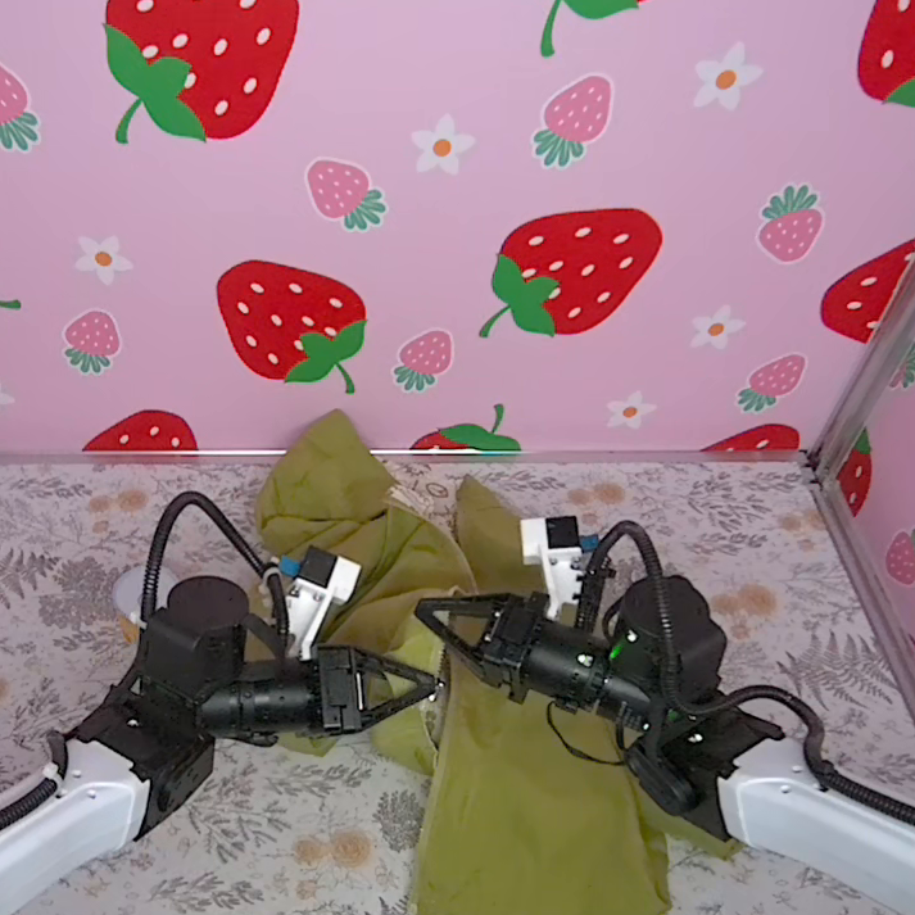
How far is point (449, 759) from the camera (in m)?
0.908
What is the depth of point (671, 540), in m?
1.160
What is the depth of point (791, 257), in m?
1.058
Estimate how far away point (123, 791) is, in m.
0.585
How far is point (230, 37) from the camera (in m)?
0.880
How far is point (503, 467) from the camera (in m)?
1.240
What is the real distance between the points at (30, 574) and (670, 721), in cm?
77.4
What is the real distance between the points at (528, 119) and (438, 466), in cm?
45.1
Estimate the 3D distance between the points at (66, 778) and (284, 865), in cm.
38.7
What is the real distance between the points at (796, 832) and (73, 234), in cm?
89.8
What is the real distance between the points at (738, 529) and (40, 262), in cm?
89.6
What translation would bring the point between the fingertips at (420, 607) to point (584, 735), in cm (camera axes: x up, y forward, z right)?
-9.4, -5.8, 11.9
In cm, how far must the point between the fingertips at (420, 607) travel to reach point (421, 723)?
17.6
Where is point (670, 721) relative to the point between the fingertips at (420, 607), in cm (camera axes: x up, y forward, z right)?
-7.1, -12.3, 16.1
